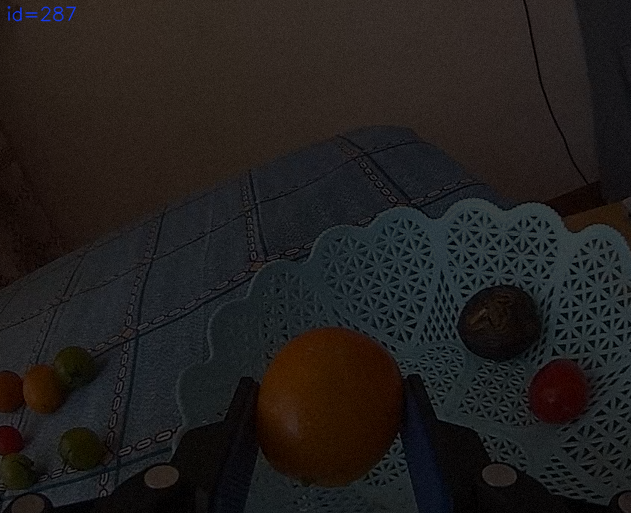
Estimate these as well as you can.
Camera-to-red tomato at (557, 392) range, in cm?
16

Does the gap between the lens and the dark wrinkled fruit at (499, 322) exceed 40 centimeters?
no

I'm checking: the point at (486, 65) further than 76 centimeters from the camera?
yes

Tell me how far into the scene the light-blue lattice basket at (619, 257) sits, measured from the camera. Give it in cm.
18

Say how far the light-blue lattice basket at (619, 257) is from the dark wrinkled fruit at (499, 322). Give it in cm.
7

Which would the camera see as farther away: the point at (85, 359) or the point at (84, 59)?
point at (84, 59)

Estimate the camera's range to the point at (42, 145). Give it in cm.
109

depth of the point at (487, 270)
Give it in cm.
24

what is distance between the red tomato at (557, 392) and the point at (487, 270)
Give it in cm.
9

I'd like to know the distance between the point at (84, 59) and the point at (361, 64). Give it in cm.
73

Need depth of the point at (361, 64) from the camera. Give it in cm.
113

